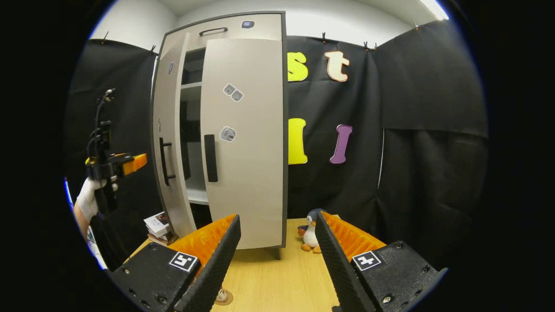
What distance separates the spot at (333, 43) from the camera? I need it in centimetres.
84.0 cm

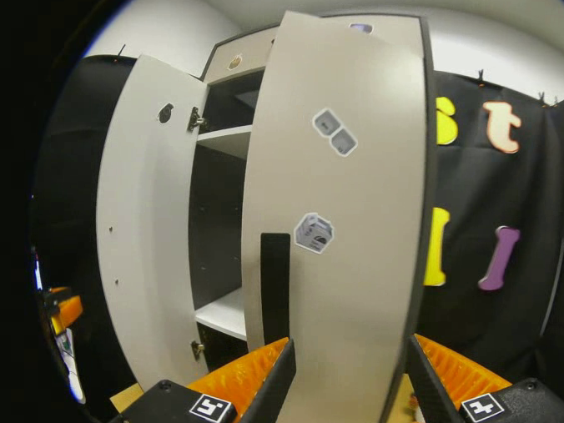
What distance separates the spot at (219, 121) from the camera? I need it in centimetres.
60.9 cm

